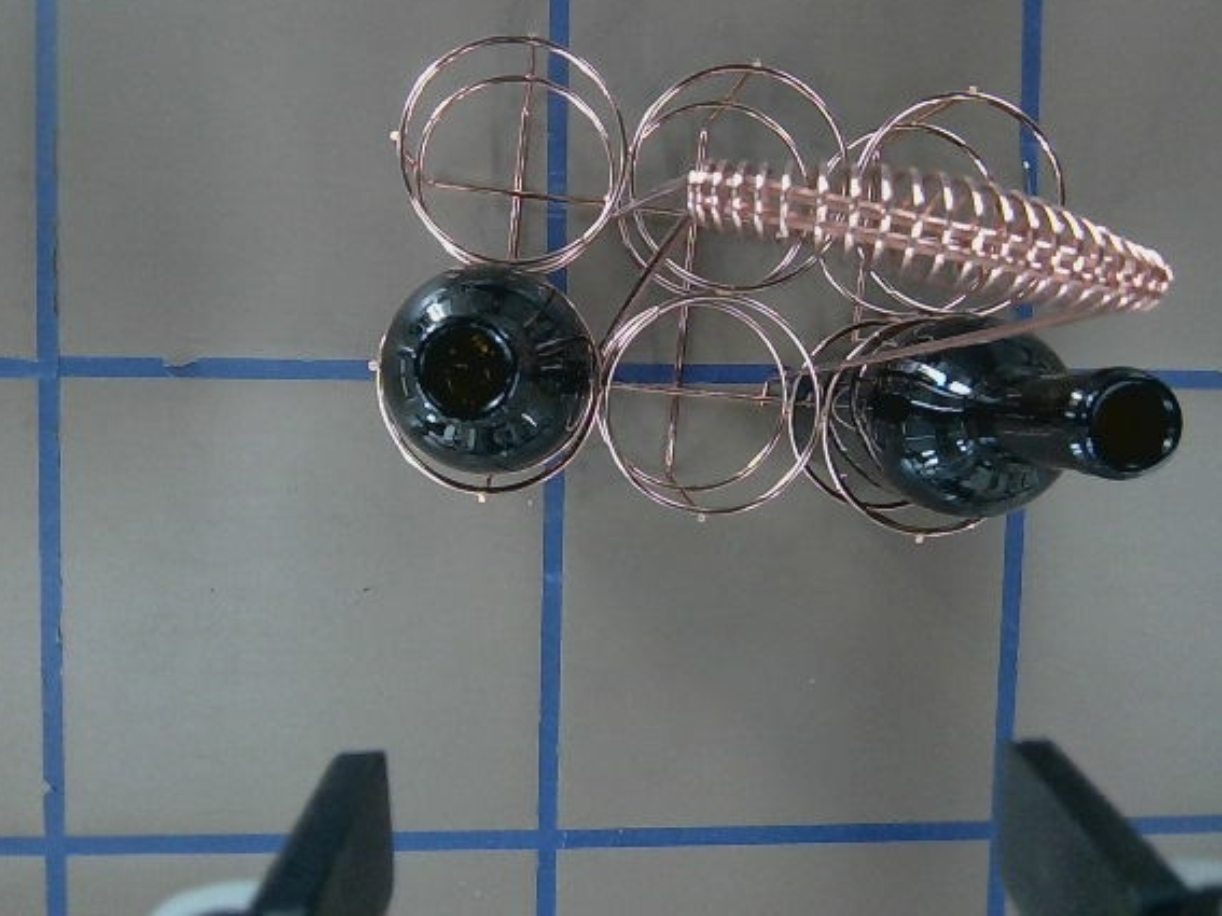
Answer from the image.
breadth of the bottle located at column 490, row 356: 7 cm
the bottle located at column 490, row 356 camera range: 24 cm
